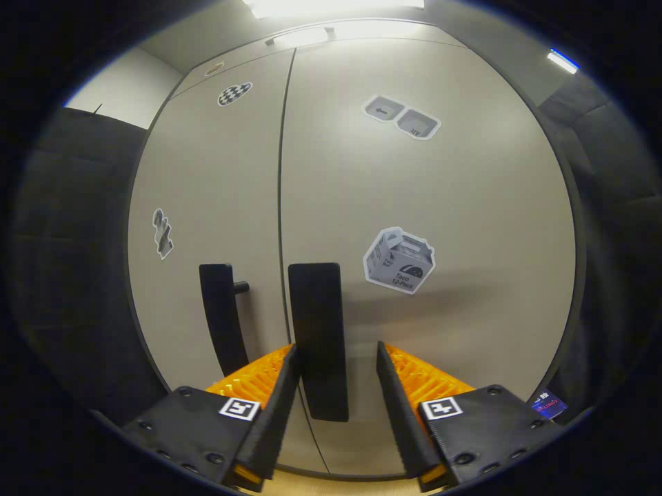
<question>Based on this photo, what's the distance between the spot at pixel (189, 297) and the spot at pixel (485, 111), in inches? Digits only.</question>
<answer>13.1</answer>
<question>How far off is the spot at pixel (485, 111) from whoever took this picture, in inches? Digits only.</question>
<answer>4.8</answer>
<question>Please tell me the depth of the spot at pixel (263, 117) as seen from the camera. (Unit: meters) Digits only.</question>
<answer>0.166</answer>
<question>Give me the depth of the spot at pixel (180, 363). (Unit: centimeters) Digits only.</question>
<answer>18.3</answer>
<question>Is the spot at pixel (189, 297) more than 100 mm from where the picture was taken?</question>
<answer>yes</answer>
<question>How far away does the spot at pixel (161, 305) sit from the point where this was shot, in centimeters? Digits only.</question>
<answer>18.6</answer>
